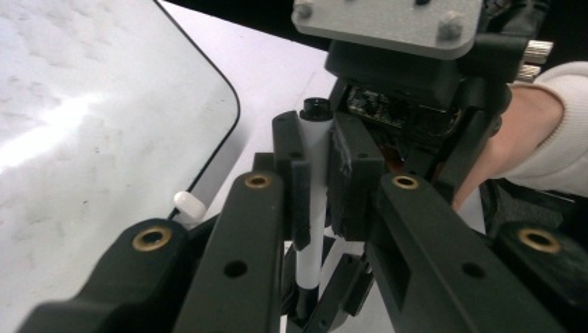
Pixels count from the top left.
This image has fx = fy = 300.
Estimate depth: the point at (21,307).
12.9 centimeters.
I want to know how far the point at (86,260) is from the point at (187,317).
14.2 centimeters.
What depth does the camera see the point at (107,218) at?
16.3 centimeters.
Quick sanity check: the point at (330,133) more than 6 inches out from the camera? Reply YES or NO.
NO.
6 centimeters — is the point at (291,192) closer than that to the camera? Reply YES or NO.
NO.
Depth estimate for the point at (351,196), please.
8.1 centimeters.
